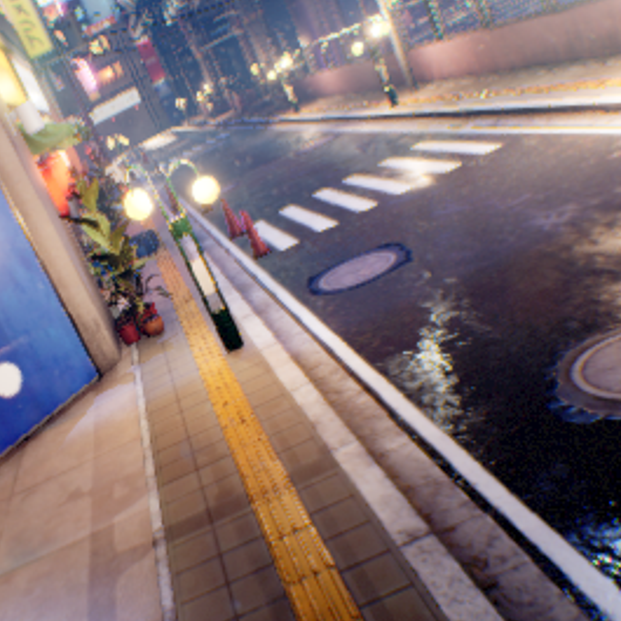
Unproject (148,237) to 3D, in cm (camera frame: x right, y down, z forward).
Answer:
(-370, -163, 1656)

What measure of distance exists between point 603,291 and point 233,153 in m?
25.2

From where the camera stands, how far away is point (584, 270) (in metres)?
7.89

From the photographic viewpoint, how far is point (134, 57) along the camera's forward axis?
78112 millimetres

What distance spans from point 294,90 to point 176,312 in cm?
2760

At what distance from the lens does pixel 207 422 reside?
23.7 ft

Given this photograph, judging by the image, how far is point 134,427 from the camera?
7770mm

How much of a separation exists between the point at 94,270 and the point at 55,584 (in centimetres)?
661

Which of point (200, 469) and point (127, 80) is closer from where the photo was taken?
point (200, 469)

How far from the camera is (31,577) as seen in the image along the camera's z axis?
18.6 ft

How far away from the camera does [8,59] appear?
55.4 feet

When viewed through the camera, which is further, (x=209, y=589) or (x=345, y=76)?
(x=345, y=76)

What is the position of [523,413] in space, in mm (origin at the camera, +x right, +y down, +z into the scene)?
(1472, 767, 5939)

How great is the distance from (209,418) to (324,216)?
7.53m

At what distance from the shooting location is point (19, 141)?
10.2 metres

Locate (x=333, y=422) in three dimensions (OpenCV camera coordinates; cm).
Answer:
(14, 93, 633)

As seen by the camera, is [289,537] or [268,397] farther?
[268,397]

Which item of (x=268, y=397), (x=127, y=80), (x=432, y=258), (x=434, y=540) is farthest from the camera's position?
(x=127, y=80)

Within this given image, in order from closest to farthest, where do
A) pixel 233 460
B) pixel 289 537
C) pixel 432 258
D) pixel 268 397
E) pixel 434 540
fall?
pixel 434 540 < pixel 289 537 < pixel 233 460 < pixel 268 397 < pixel 432 258

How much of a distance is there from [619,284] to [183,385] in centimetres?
430

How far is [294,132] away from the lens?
2861 cm

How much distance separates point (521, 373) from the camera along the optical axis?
6487 mm

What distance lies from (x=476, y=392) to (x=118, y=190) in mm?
18506
